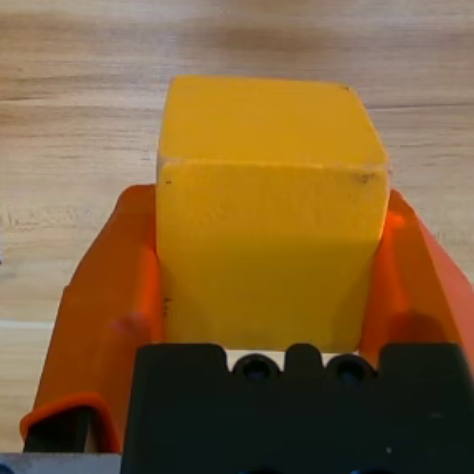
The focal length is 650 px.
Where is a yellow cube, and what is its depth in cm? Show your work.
Location: (271, 170)
Edges: (157, 208), (384, 220)
Span in the image = √((384 - 157)² + (220 - 208)²) = 227 px
Real span ≈ 4.0 cm
Distance = focal length · real span / span in the image = 650 · 4.0 / 227 = 11.5 cm
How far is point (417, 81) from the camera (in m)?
0.219
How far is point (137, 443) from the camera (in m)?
0.070
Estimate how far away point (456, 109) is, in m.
0.222
